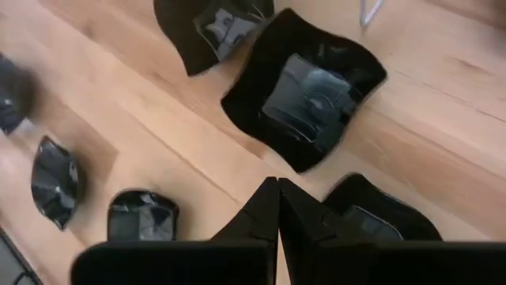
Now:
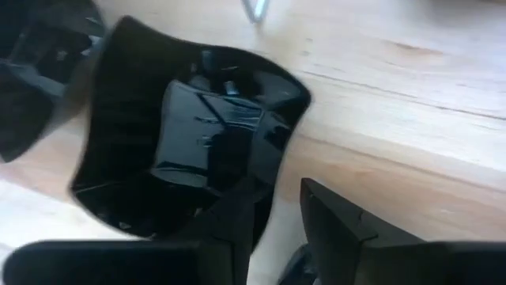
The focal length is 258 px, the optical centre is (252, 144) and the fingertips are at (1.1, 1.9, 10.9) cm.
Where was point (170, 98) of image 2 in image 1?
[289, 64]
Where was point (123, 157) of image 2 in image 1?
[256, 90]
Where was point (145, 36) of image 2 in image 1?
[293, 21]
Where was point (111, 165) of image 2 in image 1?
[248, 93]
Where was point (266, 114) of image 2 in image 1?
[352, 87]
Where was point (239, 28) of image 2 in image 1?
[351, 28]
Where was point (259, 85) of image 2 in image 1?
[354, 67]
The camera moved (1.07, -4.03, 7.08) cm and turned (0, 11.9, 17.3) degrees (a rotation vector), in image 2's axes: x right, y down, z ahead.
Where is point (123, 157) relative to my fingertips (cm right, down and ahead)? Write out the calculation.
Match in image 1: (256, 90)
Lens distortion: small
Without the rotation = (256, 90) rotated by (0, -11.9, -17.3) degrees = (186, 98)
Parallax in x = 186 - 123 = 63 px
Pixels from centre = 186 - 252 = -66 px
Depth = (focal length * move right - pixels from centre * move ahead) / parallax = (258 * 1.07 - (-66) * 7.08) / 63 = (276.06 - (-467.28)) / 63 = 743.34 / 63 = 11.8 cm
Right of the camera = (x - centre x) * depth / focal length = (123 - 252) * 11.8 / 258 = -5.9 cm
Down from the camera = (y - centre y) * depth / focal length = (157 - 144) * 11.8 / 258 = 0.6 cm
From the fingertips = (right, down, depth) - fingertips = (-5.9, 0.6, 11.8) - (1.1, 1.9, 10.9) = (-7.0, -1.3, 0.9) cm
Would closing now pinch that exact spot? no
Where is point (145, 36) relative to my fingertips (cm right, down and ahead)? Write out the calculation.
Match in image 1: (293, 21)
Lens distortion: small
Without the rotation = (293, 21) rotated by (0, -11.9, -17.3) degrees = (201, 22)
Parallax in x = 201 - 145 = 56 px
Pixels from centre = 201 - 252 = -51 px
Depth = (focal length * move right - pixels from centre * move ahead) / parallax = (258 * 1.07 - (-51) * 7.08) / 56 = (276.06 - (-361.08)) / 56 = 637.14 / 56 = 11.4 cm
Right of the camera = (x - centre x) * depth / focal length = (145 - 252) * 11.4 / 258 = -4.7 cm
Down from the camera = (y - centre y) * depth / focal length = (36 - 144) * 11.4 / 258 = -4.8 cm
From the fingertips = (right, down, depth) - fingertips = (-4.7, -4.8, 11.4) - (1.1, 1.9, 10.9) = (-5.8, -6.7, 0.5) cm
Would closing now pinch that exact spot? no
